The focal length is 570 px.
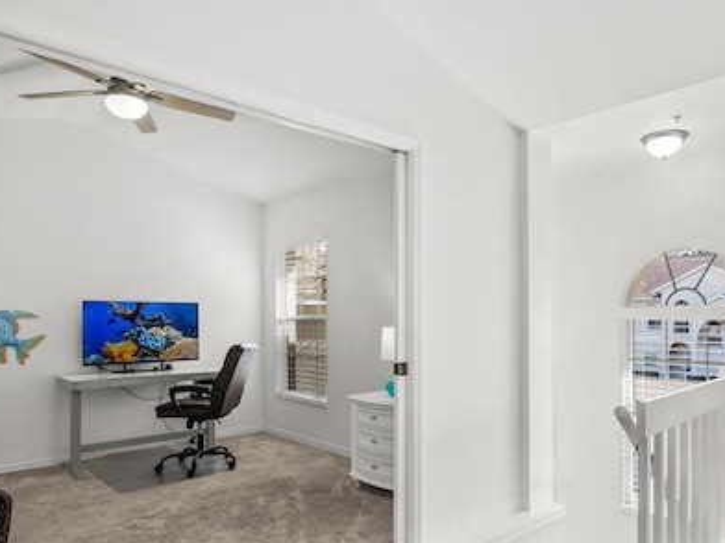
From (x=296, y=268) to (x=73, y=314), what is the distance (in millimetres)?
1966

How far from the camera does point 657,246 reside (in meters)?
4.14

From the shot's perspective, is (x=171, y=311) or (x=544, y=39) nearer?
(x=544, y=39)

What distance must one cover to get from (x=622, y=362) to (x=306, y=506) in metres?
2.65

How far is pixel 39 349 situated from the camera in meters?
5.15

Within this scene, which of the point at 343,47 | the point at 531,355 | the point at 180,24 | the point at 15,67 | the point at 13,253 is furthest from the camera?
the point at 13,253

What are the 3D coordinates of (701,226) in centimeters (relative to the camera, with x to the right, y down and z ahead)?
(247, -34, 389)

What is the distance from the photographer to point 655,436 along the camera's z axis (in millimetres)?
2155

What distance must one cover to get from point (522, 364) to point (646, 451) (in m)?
1.28

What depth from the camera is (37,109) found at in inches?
198

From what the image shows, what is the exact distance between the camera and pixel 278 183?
5831 millimetres

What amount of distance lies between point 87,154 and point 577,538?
17.4 ft

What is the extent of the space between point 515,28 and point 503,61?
0.26m

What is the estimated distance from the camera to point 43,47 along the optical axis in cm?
203

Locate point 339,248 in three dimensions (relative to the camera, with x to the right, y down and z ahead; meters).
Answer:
(-0.18, -0.20, 5.38)

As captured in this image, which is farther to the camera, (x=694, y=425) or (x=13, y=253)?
(x=13, y=253)

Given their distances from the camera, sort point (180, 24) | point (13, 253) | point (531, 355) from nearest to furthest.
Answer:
point (180, 24) → point (531, 355) → point (13, 253)

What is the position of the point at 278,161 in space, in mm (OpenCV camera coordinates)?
(-702, -949, 5294)

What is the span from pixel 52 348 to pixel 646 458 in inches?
190

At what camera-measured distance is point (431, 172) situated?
297 centimetres

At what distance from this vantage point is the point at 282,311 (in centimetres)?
616

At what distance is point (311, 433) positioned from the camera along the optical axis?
550cm

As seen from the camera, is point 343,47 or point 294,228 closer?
point 343,47
